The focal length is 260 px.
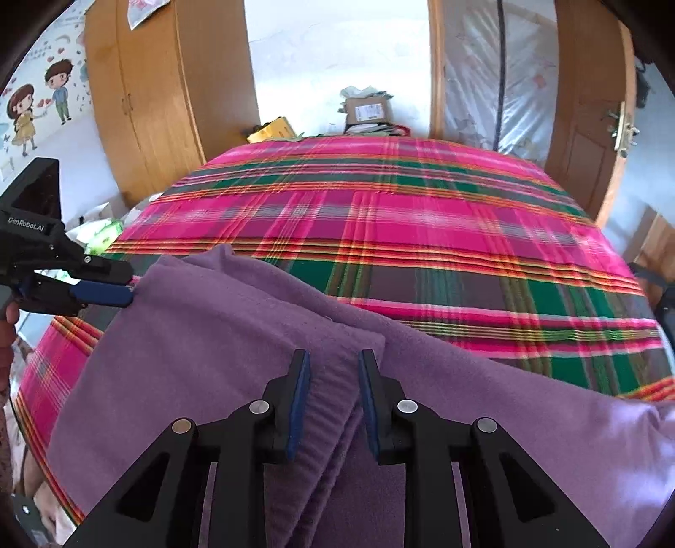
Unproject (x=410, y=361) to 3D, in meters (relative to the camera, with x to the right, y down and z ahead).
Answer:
(0.041, 0.040, 0.137)

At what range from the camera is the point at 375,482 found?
0.314ft

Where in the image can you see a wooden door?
(591,106)

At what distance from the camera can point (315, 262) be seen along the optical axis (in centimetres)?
22.3

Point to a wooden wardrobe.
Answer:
[169, 84]

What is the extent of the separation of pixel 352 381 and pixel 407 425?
5.6 cm

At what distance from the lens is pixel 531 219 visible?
0.879ft

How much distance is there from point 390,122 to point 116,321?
132.1cm

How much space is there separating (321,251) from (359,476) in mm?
183

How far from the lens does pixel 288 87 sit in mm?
1068

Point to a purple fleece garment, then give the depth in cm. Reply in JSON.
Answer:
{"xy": [220, 337], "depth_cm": 14.6}

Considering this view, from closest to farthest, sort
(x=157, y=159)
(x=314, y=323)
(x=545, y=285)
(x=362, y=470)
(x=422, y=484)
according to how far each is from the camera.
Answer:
(x=422, y=484), (x=362, y=470), (x=314, y=323), (x=545, y=285), (x=157, y=159)

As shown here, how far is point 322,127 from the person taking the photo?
1211 millimetres

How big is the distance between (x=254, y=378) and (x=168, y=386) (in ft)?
0.194

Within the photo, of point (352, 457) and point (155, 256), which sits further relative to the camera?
point (155, 256)

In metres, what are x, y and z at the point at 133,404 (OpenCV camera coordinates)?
(-0.129, 0.073, 0.114)

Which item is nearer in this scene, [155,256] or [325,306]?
[325,306]

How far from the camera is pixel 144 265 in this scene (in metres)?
0.236

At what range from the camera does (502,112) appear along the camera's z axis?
1.056 meters

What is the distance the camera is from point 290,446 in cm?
6.8
